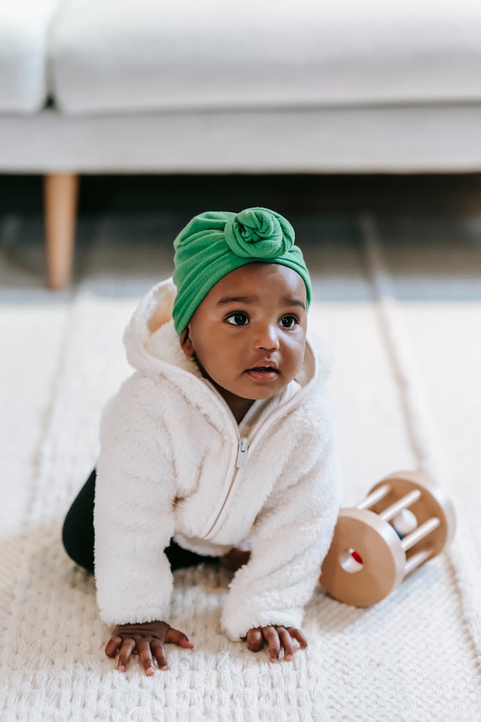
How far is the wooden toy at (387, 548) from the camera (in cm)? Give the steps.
Edge pixels: (322, 589), (442, 492)
Actual size ~ 14.5 cm
Size in the image = sqrt((442 - 322)**2 + (589 - 492)**2) = 154 px
Focal length ~ 1530 px
Distance = focal length * actual size / size in the image = 1530 * 14.5 / 154 = 144.1 cm
